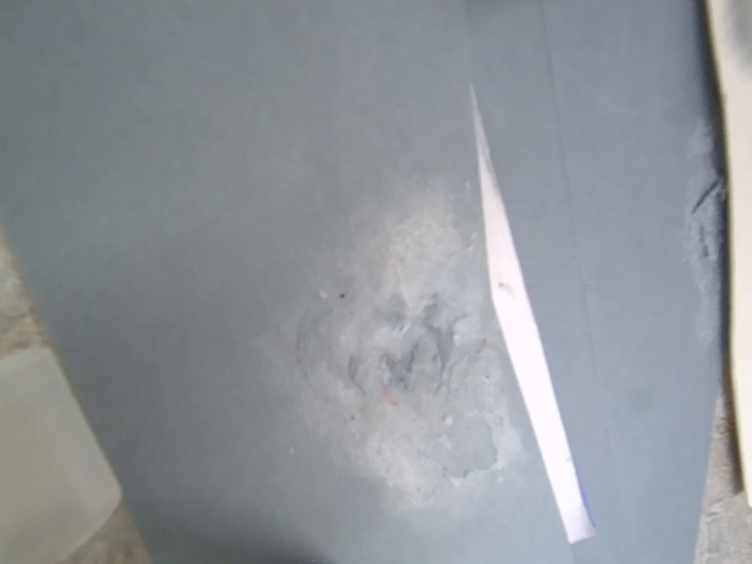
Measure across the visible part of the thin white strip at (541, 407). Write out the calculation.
Actual span ≈ 8.6 cm
Edge pixels: (480, 184), (578, 541)
Apparent span = √((578 − 480)² + (541 − 184)²) = 370 px
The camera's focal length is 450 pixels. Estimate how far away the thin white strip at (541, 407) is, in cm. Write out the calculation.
Distance from the camera = focal length × actual span / apparent span = 450 × 8.6 / 370 = 10.5 cm
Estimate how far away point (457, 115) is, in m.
0.086
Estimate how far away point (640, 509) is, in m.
0.120
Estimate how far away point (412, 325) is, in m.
0.091
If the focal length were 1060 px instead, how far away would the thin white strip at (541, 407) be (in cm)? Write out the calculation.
Distance from the camera = focal length × actual span / apparent span = 1060 × 8.6 / 370 = 24.6 cm
